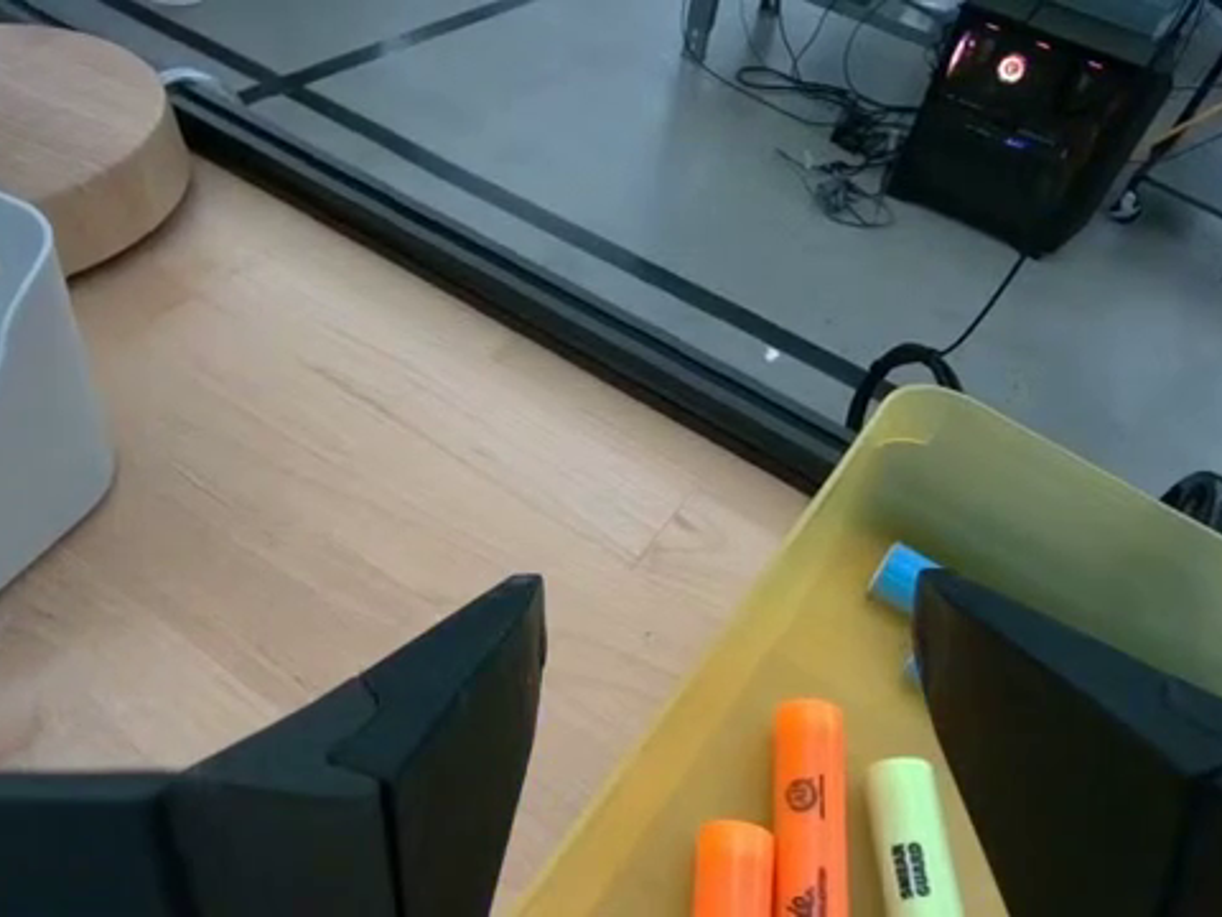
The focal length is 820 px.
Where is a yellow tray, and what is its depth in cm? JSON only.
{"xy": [953, 485], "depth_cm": 24.7}
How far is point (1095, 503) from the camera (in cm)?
23.0
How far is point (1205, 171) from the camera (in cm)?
233.6
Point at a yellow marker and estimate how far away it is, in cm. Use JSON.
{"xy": [902, 790], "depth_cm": 20.2}
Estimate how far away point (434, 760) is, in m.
0.066
